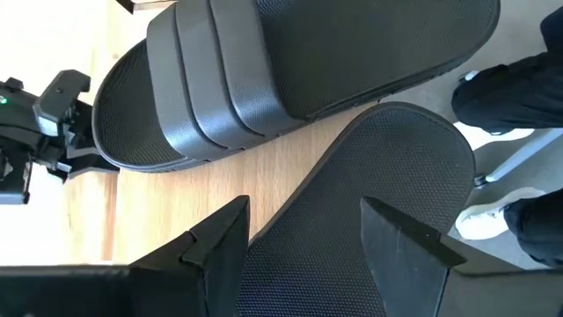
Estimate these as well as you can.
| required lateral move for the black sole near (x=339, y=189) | right |
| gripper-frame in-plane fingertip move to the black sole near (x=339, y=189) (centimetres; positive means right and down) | [2.4, 2.1] |
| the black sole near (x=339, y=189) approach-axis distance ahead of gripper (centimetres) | 6.2 |
